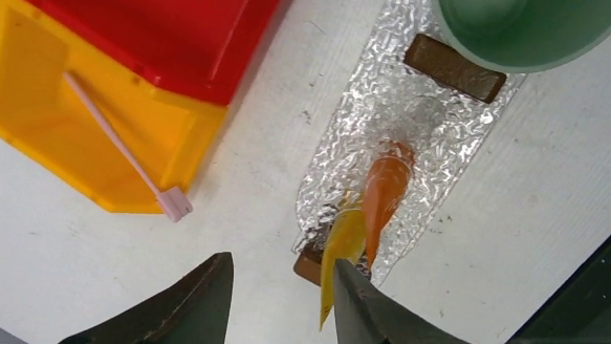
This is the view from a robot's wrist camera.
To be in line with the pale pink toothbrush, the fingertips should slide one hundred three millimetres left.
In the gripper's forward direction, the gap from the tips to the pale pink toothbrush measures one hundred fifty-seven millimetres.
